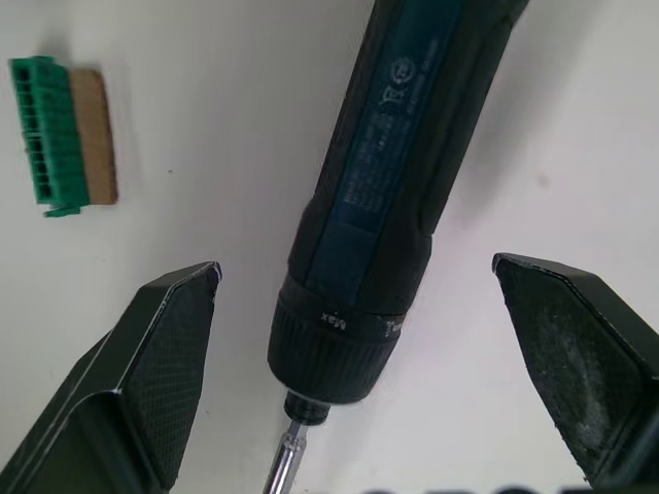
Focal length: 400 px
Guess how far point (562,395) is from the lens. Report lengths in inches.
Maybe 3 in.
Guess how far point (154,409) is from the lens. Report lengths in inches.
Maybe 3 in.
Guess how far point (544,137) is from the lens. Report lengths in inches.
Maybe 5 in.
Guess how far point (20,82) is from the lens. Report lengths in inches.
Maybe 5 in.
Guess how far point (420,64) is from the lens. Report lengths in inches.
Maybe 4 in.
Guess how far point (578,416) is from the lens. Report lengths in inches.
Maybe 3 in.
